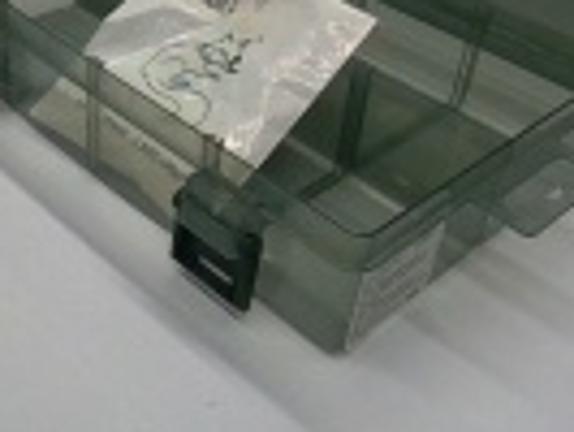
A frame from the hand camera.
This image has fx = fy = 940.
[request] Give me the depth of the spot at [248, 235].
[reply] 232 millimetres
[request] Estimate the camera's range to the spot at [507, 23].
[reply] 315 millimetres
[request] Measure the spot at [62, 19] to the spot at [507, 23], straight line.
[reply] 164 millimetres
[request] Say whether the spot at [62, 19] is located less than 230 millimetres from the camera that shot this.
[reply] nope
[request] Please tell me the depth of the spot at [114, 205] as seen from the camera.
[reply] 275 millimetres
[request] In this picture, how far from the camera is the spot at [58, 291]?
[reply] 245 millimetres
[request] Give an estimate of the distance between the spot at [248, 235] and the spot at [209, 403].
[reply] 41 millimetres
